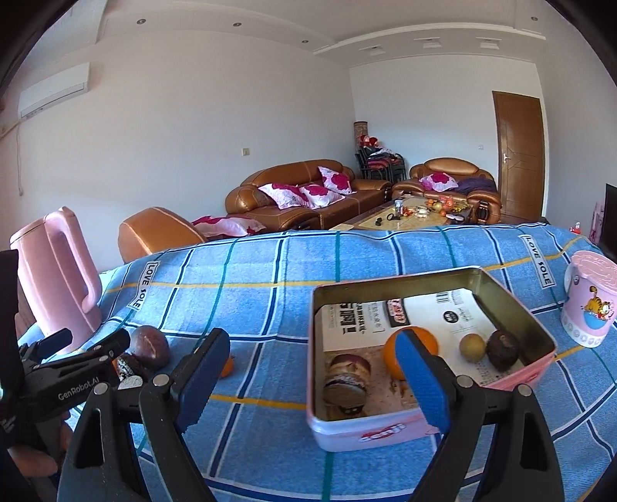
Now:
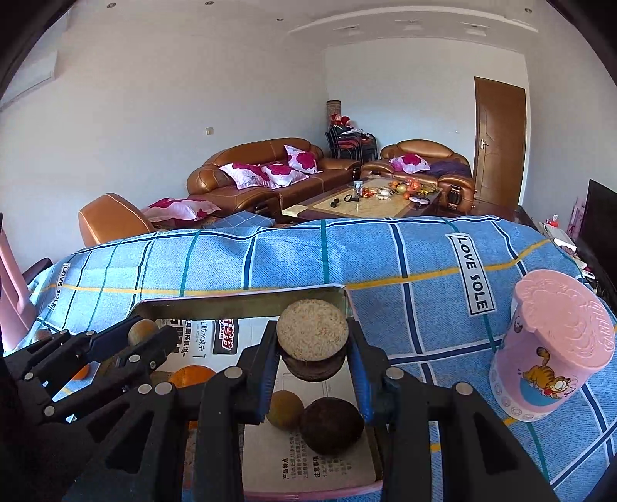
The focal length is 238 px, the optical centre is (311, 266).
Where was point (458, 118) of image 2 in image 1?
[480, 134]
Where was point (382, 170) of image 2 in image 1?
[413, 190]
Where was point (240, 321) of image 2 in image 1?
[405, 299]
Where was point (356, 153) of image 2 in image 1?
[387, 174]
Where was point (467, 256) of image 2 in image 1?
[533, 249]
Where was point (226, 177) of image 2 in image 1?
[265, 197]
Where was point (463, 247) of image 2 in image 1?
[530, 244]
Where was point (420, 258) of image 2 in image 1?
[508, 252]
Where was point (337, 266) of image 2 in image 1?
[460, 258]
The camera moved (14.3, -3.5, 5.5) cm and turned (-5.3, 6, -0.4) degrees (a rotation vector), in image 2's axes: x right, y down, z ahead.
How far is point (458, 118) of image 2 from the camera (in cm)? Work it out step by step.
In image 1: (480, 134)
Lens distortion: too large to triangulate
Depth: about 262.1 cm
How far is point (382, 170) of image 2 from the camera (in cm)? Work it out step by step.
In image 1: (413, 190)
Lens distortion: too large to triangulate
Depth: about 285.4 cm
